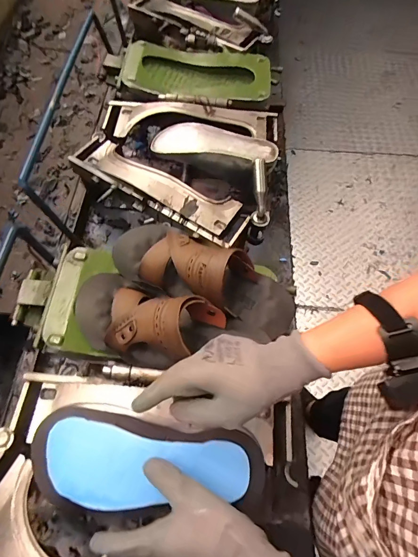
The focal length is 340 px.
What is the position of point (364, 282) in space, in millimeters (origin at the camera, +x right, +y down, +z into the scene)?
(683, 16, 1495)

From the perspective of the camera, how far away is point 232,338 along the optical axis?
0.379 meters

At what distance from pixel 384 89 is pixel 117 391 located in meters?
2.563

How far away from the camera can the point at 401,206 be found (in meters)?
1.710

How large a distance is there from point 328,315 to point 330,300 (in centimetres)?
6.9

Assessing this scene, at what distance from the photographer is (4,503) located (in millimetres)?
414

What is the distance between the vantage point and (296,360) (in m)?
0.335

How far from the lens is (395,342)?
324 mm

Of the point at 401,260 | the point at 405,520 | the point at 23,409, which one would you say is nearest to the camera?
the point at 405,520

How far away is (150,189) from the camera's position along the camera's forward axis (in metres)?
0.611

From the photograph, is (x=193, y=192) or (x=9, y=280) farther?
(x=9, y=280)

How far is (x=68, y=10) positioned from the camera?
1350 mm

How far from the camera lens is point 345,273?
59.30 inches

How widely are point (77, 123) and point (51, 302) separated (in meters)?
0.796

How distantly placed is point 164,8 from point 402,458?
3.710ft

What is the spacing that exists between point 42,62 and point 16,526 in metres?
1.391

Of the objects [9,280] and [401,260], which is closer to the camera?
[9,280]

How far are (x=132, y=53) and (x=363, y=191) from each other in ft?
4.472

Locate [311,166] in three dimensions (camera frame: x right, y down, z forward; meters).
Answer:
(0.547, -0.595, 1.805)

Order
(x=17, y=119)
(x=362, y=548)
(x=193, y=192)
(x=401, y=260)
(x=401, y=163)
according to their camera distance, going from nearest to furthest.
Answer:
(x=362, y=548)
(x=193, y=192)
(x=17, y=119)
(x=401, y=260)
(x=401, y=163)

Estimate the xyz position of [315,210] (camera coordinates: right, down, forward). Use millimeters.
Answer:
(522, -337, 1670)

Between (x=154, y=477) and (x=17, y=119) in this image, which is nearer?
(x=154, y=477)

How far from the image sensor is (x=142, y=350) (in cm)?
47.1
